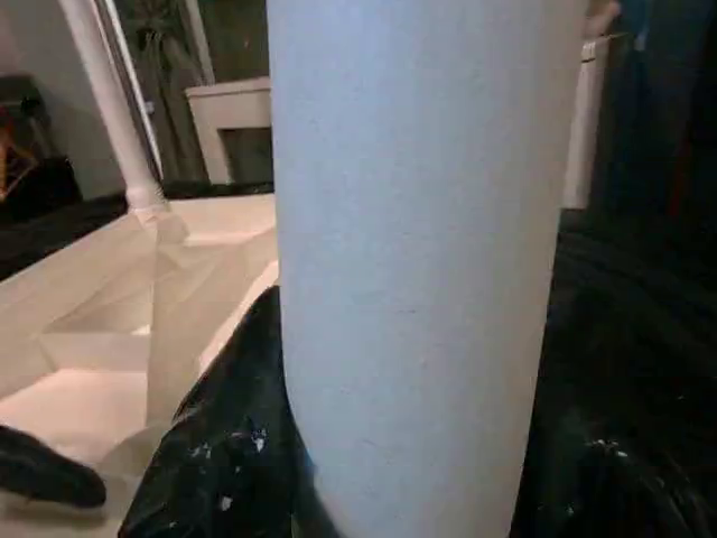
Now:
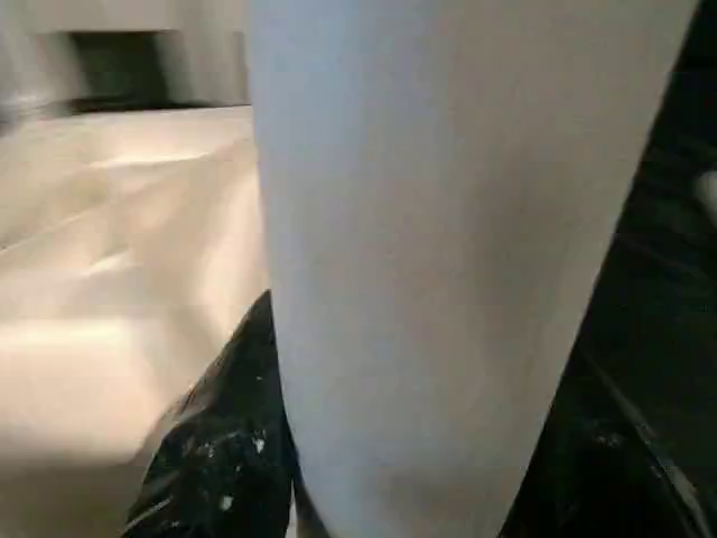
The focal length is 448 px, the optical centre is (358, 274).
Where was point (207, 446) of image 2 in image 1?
on the gripper
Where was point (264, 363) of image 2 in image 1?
on the gripper
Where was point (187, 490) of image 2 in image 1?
on the gripper
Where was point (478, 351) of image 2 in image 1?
out of view
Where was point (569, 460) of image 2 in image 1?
on the gripper
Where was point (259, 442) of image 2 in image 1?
on the gripper
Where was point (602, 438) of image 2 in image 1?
on the gripper
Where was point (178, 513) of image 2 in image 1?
on the gripper
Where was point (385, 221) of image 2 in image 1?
out of view
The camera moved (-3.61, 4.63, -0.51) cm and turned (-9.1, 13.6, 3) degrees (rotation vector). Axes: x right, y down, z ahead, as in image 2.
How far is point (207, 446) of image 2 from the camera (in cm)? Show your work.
Same point in image 1: it moves with the camera, so can't triangulate
Depth by eye: about 5.7 cm
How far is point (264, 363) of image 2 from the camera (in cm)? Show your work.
Same point in image 1: it moves with the camera, so can't triangulate
Depth by eye: about 6.9 cm
